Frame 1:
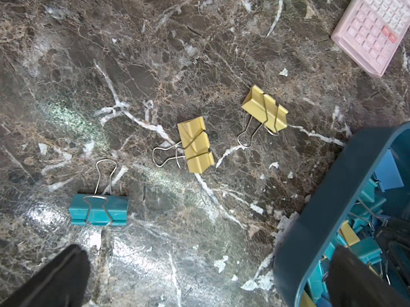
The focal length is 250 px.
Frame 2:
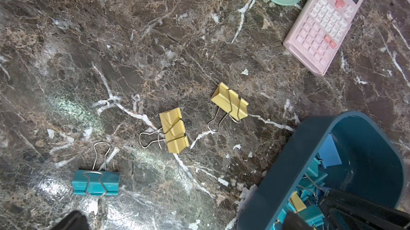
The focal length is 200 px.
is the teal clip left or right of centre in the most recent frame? Left
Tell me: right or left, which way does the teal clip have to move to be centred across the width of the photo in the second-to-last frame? Right
